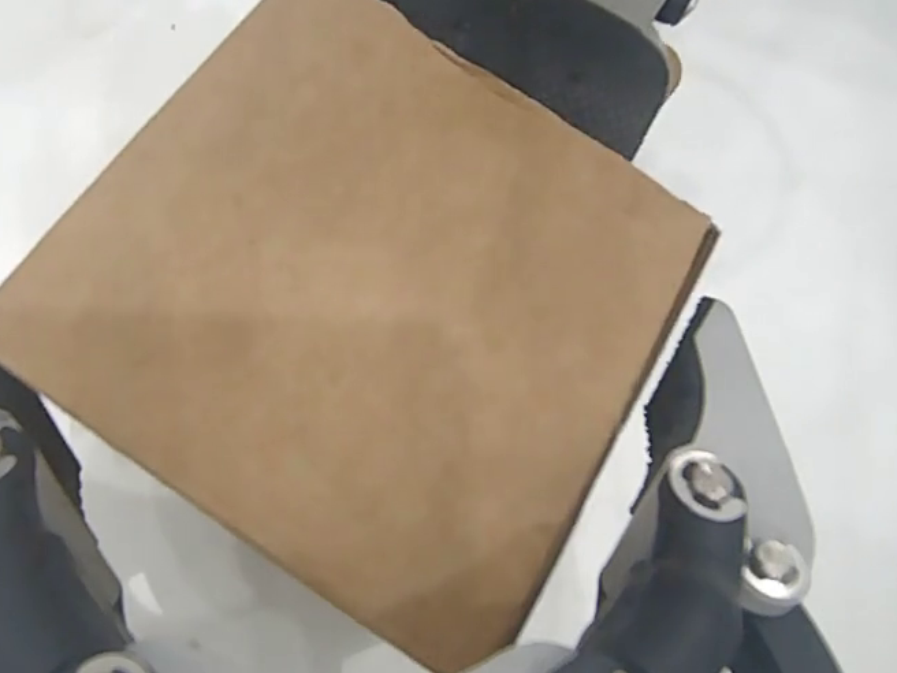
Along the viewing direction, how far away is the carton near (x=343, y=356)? 8.8 cm or so.
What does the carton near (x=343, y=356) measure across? Maybe 8.3 cm.
